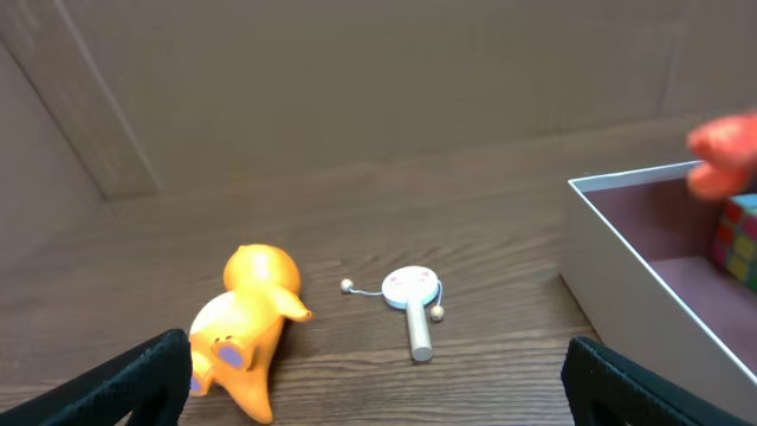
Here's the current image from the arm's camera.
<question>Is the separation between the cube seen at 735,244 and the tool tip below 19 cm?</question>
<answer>no</answer>
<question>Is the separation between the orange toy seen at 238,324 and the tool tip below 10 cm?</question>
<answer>no</answer>
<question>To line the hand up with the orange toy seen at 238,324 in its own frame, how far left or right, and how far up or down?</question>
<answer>9.1 cm left; 10.1 cm down</answer>
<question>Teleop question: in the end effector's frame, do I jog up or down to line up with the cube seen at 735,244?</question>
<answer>down</answer>
